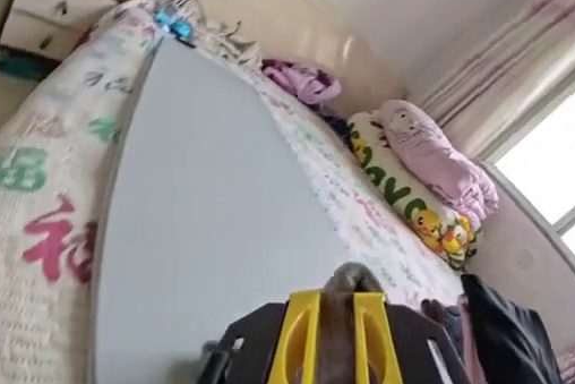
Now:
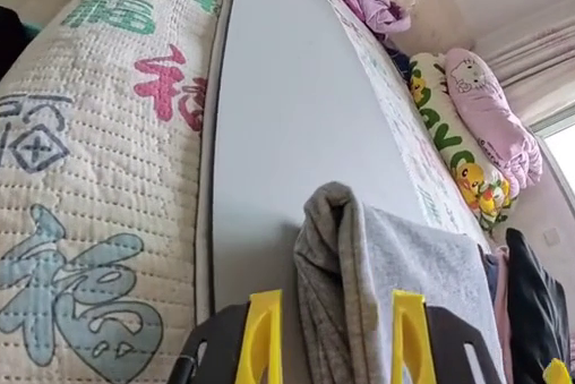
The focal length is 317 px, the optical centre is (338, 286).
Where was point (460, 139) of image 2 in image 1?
[409, 189]
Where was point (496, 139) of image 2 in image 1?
[444, 180]
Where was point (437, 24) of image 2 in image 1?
[367, 80]
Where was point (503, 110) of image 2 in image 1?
[444, 149]
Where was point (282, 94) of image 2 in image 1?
[177, 215]
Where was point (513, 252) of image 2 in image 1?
[472, 299]
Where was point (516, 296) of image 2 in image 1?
[485, 343]
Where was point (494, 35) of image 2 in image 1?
[423, 77]
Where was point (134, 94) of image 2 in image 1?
[23, 262]
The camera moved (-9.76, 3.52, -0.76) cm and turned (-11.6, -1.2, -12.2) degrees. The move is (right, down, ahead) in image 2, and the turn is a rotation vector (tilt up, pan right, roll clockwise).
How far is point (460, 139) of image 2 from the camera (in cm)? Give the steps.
Same point in image 1: (409, 189)
Lens distortion: too large to triangulate
Depth ≈ 149.6 cm
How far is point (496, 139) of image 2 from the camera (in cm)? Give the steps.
Same point in image 1: (444, 180)
Lens distortion: too large to triangulate
Depth ≈ 140.8 cm
